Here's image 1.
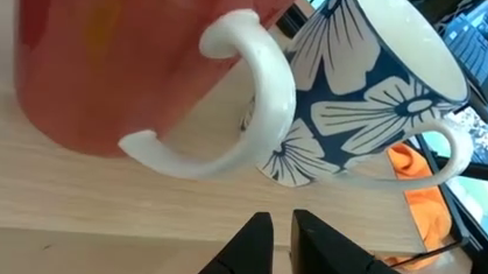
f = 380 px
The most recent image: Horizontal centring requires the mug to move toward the right.
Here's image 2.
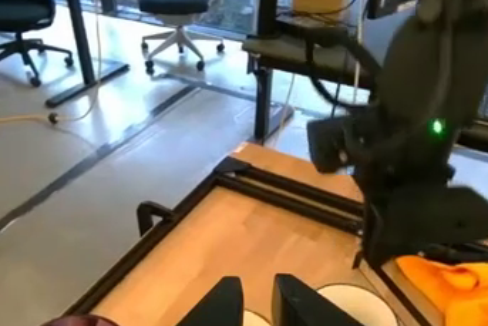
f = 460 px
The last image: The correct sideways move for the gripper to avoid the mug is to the left.
